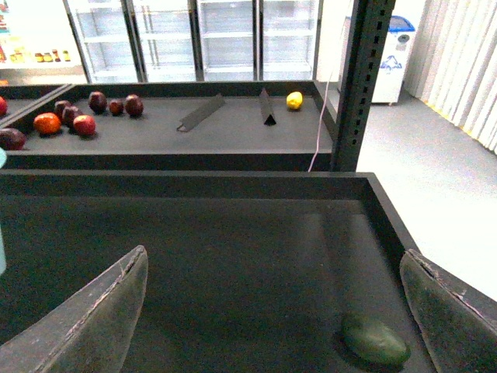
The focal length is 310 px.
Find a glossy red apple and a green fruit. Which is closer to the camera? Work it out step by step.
Glossy red apple: pixel (85, 126), depth ≈ 114.9 cm
Green fruit: pixel (368, 337), depth ≈ 44.5 cm
Comparison: 44.5 < 114.9
Closer: green fruit
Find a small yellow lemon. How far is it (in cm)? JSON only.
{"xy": [293, 99], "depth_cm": 132.0}
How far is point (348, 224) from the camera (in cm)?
73.1
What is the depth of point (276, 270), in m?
0.616
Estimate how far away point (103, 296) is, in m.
0.074
